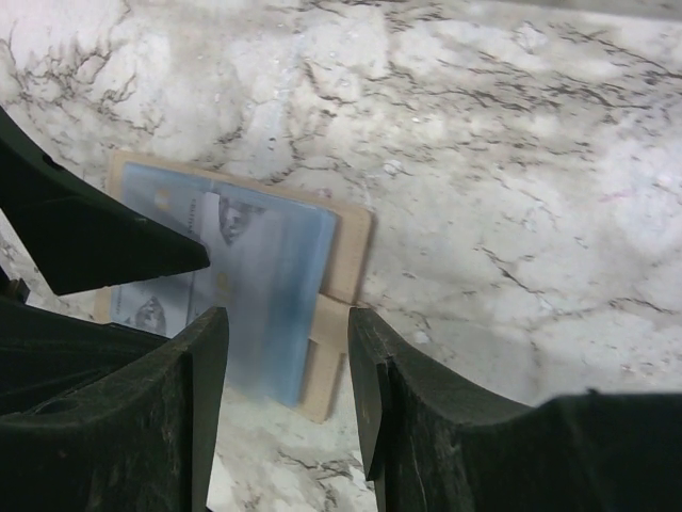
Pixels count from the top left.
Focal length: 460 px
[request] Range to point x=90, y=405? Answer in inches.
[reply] 2.7
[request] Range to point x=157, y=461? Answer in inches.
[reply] 3.0
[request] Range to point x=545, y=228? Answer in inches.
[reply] 7.0
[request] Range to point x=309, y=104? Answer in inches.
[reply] 8.3
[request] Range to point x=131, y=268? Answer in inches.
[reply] 8.3
